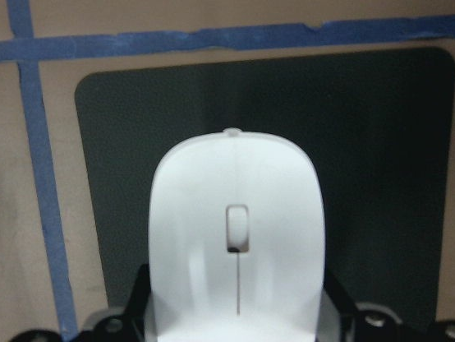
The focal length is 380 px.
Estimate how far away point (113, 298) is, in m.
0.20
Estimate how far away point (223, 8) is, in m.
0.16
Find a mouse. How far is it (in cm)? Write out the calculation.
Position in the image: (237, 214)
Endpoints: (149, 235), (324, 235)
Size in pixels = 324 - 149 = 175 px
Physical size: about 5.8 cm
Distance from the camera = focal length * physical size / size in pixels = 380 * 5.8 / 175 = 12.6 cm
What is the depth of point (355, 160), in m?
0.17
